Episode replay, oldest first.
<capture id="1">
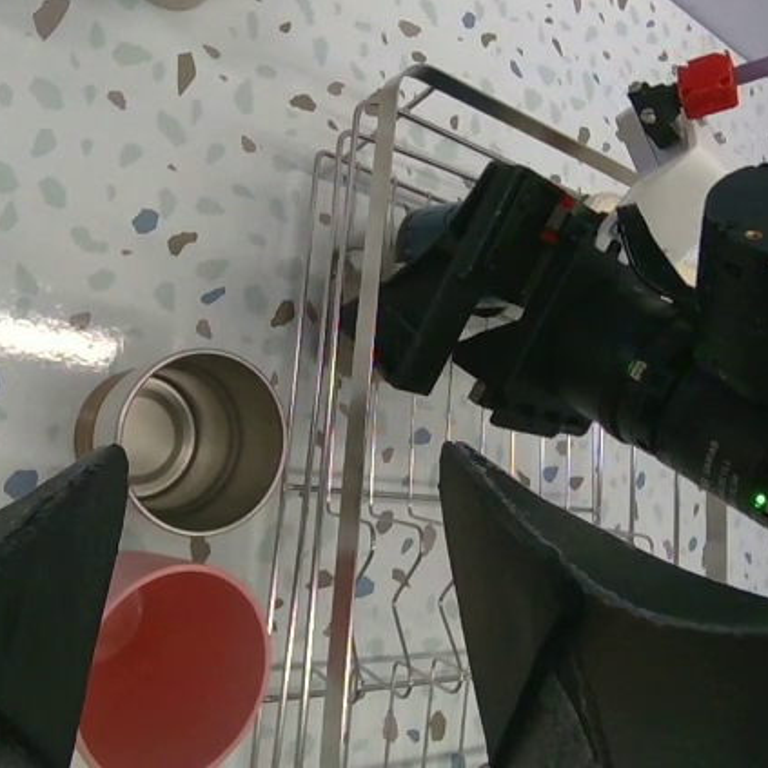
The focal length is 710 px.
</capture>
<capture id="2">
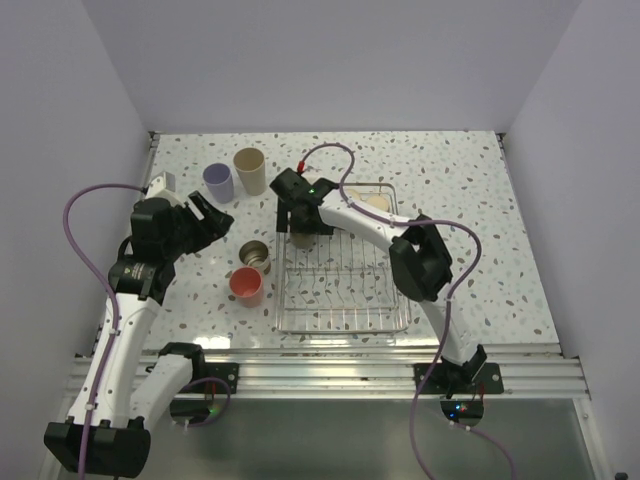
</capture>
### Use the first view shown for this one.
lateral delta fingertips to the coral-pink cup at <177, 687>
Left 5.3 centimeters.

